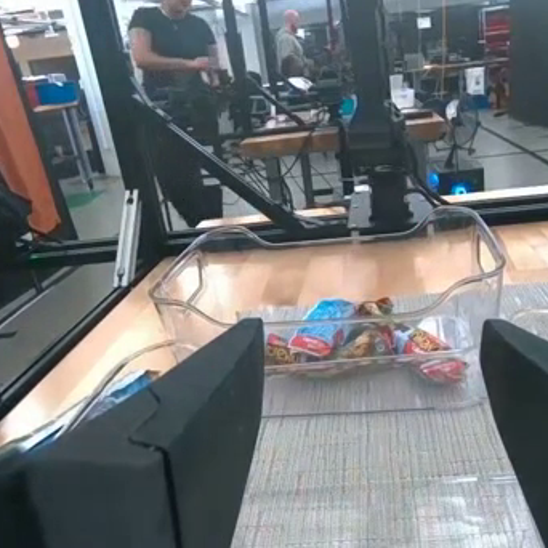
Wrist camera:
Question: Along the gripper's forward direction, how far do the fingertips have left to the trays located at [375, 370] in inches?
Answer: 10.3 in

